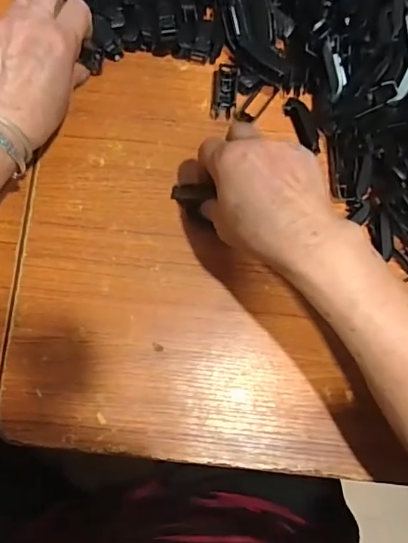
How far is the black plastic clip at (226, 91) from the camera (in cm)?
42.9
